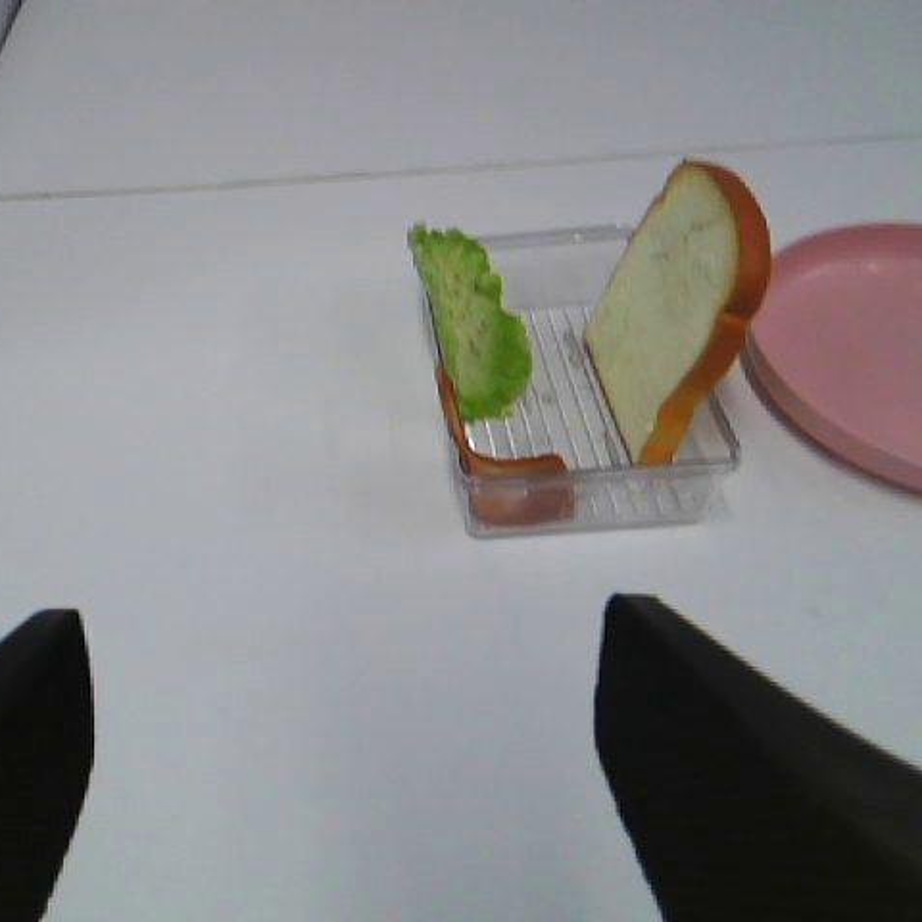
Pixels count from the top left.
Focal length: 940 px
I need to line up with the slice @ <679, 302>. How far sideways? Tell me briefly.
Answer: The arm's lateral step to align the jaws with the slice @ <679, 302> is 17.5 centimeters right.
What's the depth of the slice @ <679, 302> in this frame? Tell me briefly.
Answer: The z-distance from the camera to the slice @ <679, 302> is 47.1 centimeters.
